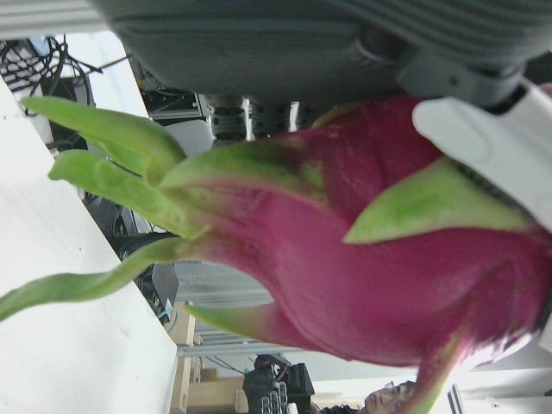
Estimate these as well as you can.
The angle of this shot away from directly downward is 88°.
